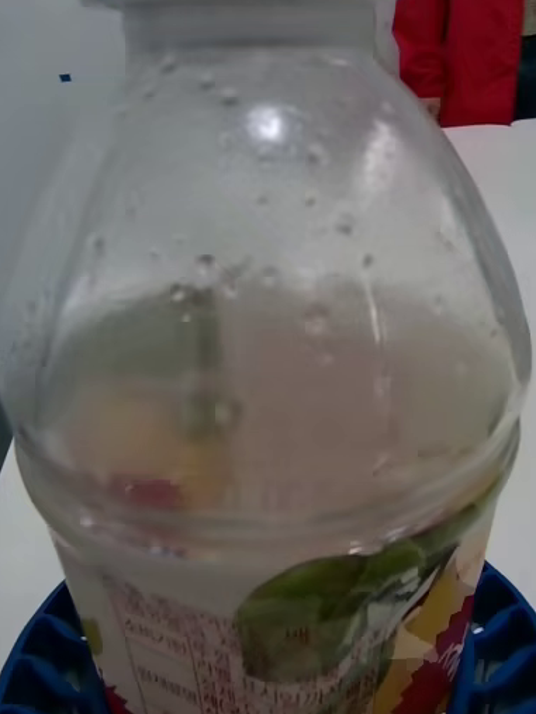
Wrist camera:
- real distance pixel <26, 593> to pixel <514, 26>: 120.5cm
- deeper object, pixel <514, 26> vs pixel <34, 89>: pixel <34, 89>
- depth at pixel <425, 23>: 104.4cm
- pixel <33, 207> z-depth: 155.2cm
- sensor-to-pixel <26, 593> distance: 20.0cm
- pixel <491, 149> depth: 72.7cm
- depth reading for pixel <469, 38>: 104.3cm
